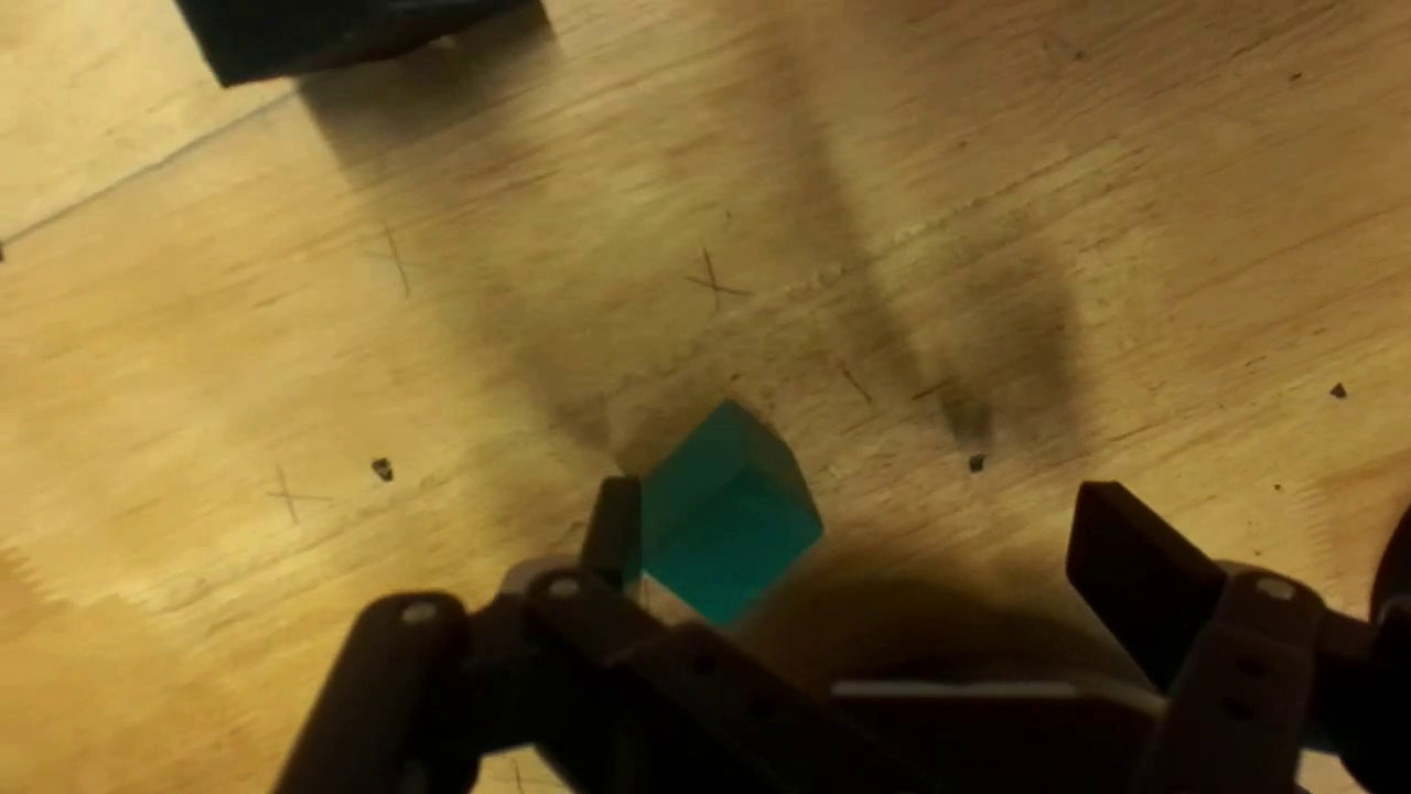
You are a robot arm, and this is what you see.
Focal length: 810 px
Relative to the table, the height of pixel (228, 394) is 0 centimeters.
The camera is 18 centimeters above the table.
